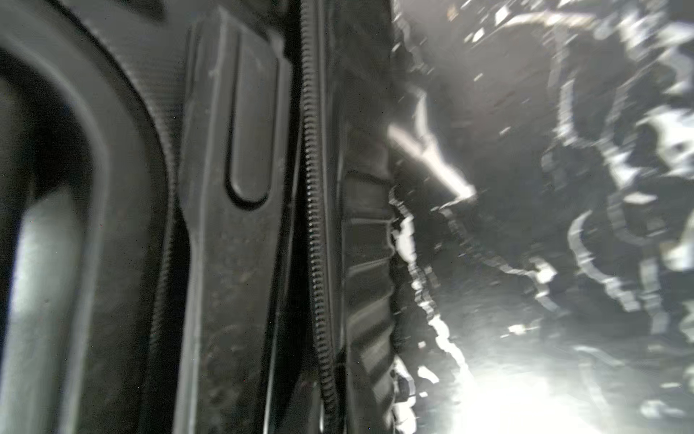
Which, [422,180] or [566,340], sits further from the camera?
[422,180]

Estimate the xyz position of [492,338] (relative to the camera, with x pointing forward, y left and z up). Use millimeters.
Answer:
(130, -83, -59)

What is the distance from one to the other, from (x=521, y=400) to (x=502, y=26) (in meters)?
0.181

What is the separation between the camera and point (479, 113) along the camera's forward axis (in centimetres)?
13.7

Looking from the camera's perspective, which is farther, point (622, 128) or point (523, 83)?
point (523, 83)

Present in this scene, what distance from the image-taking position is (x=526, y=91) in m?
0.123

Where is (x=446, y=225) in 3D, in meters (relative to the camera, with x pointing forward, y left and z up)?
(0.147, -0.066, -0.003)

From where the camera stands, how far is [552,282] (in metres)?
0.115

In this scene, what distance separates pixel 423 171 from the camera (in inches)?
6.16

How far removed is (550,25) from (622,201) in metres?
0.084

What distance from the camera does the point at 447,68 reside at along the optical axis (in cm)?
14.8

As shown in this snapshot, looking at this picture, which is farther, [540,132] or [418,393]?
[418,393]

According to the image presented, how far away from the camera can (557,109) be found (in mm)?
115

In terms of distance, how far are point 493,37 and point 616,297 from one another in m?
0.131

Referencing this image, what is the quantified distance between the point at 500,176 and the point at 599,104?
0.044 m

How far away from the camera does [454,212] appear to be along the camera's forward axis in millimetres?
144

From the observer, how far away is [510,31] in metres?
0.128

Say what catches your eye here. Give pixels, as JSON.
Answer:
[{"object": "zipper track", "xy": [315, 225]}]
